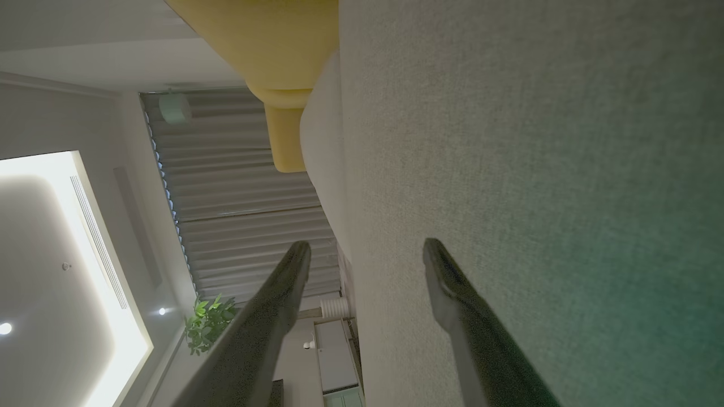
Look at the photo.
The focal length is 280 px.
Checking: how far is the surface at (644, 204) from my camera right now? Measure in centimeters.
6.6
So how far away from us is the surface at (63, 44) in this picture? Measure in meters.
1.337
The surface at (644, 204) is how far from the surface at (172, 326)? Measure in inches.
183.4
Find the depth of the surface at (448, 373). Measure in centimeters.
16.8
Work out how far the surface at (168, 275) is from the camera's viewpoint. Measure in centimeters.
370.9
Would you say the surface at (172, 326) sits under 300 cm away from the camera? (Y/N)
N
